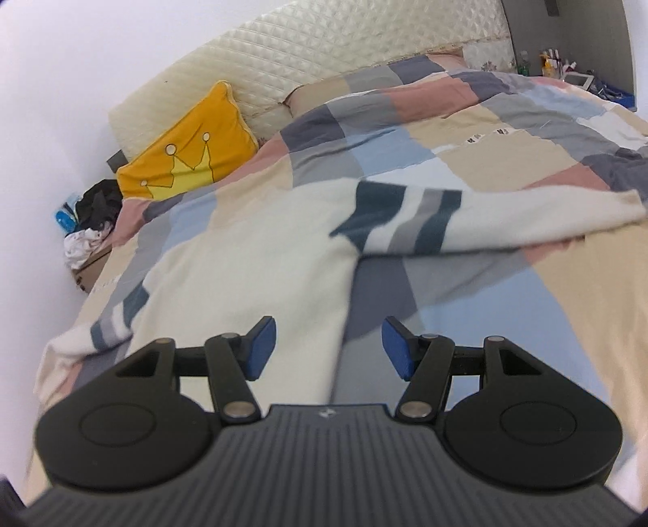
Which has the lower depth value, the spot at (478, 28) or the spot at (103, 324)? Use a full sentence. Of the spot at (103, 324) and the spot at (478, 28), the one nearer the lens is the spot at (103, 324).
Which has the lower depth value, the spot at (326, 61) or the spot at (96, 129)? Use a full sentence. Of the spot at (96, 129) and the spot at (326, 61), the one nearer the lens is the spot at (326, 61).
Which has the lower depth value, the spot at (252, 311) or the spot at (85, 340)? Use a full sentence. Of the spot at (85, 340) and the spot at (252, 311), the one nearer the lens is the spot at (252, 311).
Estimate how far the spot at (212, 235) lies from the spot at (103, 324) in the physical scene. Answer in centimeters. Reply in plain English. Straight-line distance, the spot at (103, 324) to the spot at (212, 235): 33.4 cm.
Distance between the spot at (96, 129) and the spot at (85, 340) please
Answer in centimeters. Use a full sentence. In the real scene, the spot at (96, 129) and the spot at (85, 340) are separated by 125.7 cm, point to point.
Estimate depth: the spot at (212, 235). Answer in centimeters. Use a full sentence. The spot at (212, 235) appears at a camera distance of 65.2 cm.
